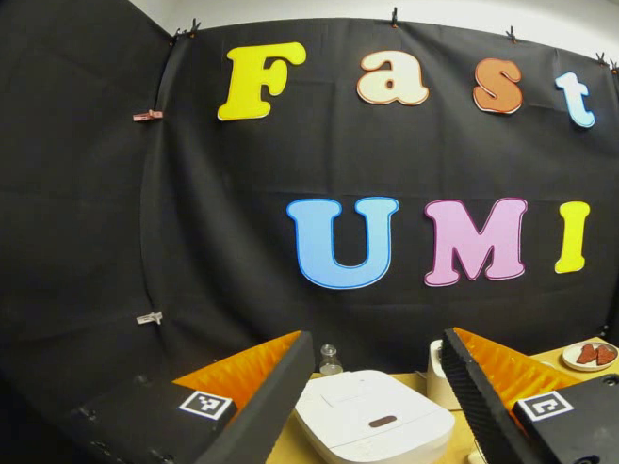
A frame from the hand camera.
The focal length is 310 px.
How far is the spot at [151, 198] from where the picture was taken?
89.4 centimeters
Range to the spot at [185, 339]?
94.0 centimeters
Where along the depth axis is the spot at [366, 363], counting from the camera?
90.8 centimeters
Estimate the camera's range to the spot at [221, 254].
92.4 centimeters
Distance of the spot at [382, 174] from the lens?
84.5 centimeters
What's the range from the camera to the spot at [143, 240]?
88.2 centimeters
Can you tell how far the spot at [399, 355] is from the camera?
88.8 centimeters
